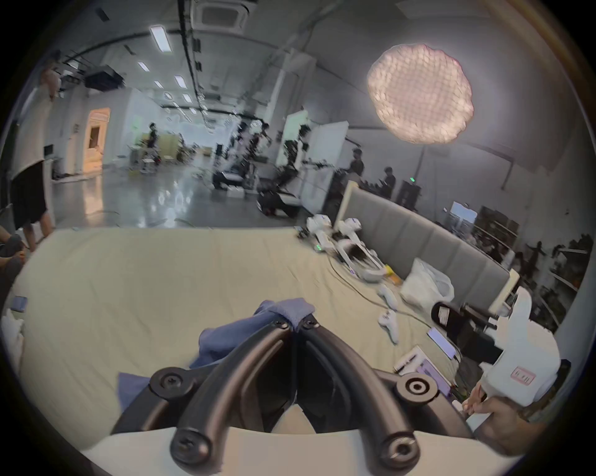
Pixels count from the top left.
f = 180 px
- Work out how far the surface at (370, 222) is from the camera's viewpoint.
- Approximately 103.7 cm.
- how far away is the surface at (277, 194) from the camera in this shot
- Approximately 257.7 cm.
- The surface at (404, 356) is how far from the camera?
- Approximately 40.5 cm.
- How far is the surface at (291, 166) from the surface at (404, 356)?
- Approximately 264.6 cm.
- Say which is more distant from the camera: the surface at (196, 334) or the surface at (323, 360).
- The surface at (196, 334).
